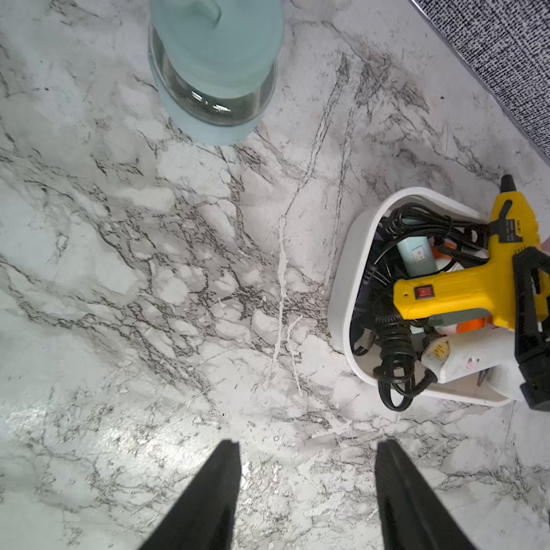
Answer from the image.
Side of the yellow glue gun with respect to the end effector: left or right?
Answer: right
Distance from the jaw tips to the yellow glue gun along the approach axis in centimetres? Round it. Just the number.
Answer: 15
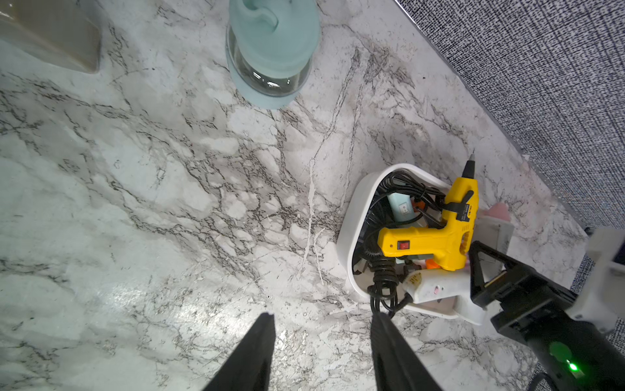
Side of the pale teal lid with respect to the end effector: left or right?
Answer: left
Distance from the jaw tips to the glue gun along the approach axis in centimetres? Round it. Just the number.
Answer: 14
